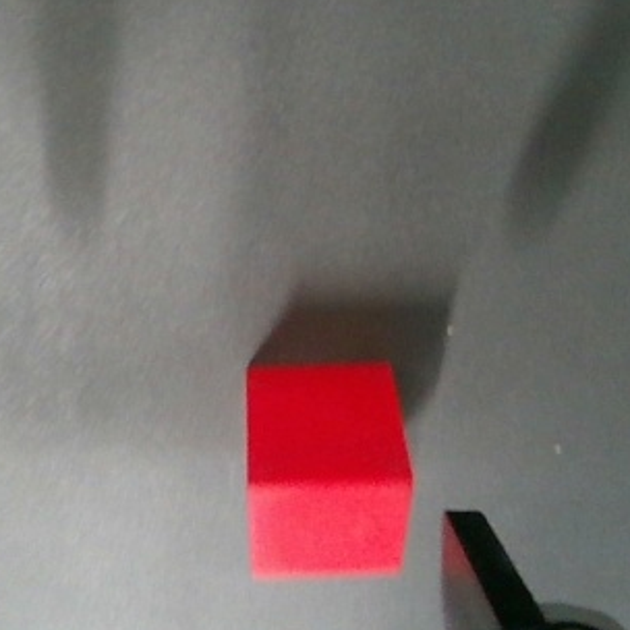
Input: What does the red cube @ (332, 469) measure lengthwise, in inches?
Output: 2in
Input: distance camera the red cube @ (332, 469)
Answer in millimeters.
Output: 170mm
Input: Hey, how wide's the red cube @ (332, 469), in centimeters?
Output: 3cm
